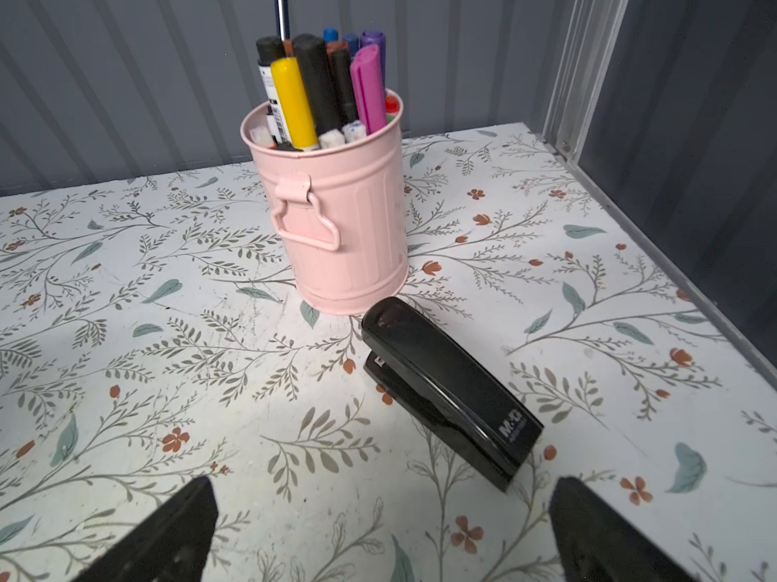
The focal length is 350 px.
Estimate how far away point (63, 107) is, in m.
0.370
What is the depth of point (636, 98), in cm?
32.7
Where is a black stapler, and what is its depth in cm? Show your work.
Pixel: (450, 389)
Edges: (364, 315), (525, 461)
Span in pixels = √((525 − 364)² + (461 − 315)²) = 217 px
True span ≈ 9.6 cm
Depth = focal length × true span / span in pixels = 350 × 9.6 / 217 = 15.5 cm
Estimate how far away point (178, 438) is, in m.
0.198
